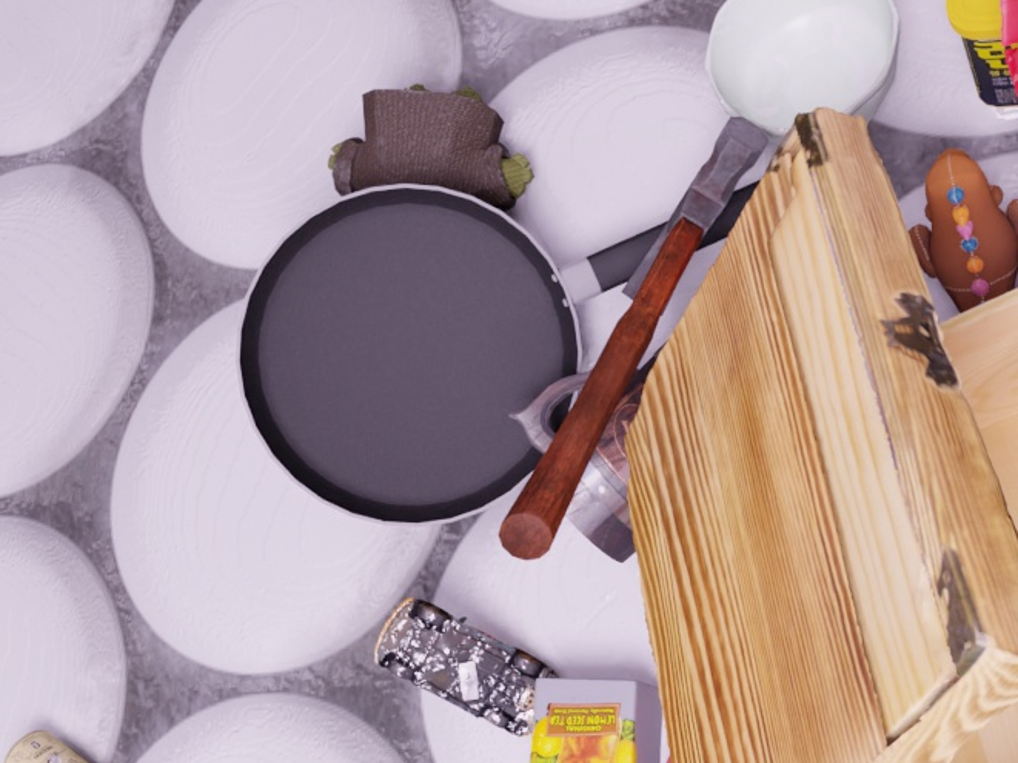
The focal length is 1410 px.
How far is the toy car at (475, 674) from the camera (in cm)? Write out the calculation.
Edges: (377, 638), (535, 717)
Real size: about 10.5 cm
Apparent size = sqrt((535 - 377)^2 + (717 - 638)^2) = 177 px
Distance = focal length * real size / apparent size = 1410 * 10.5 / 177 = 83.6 cm
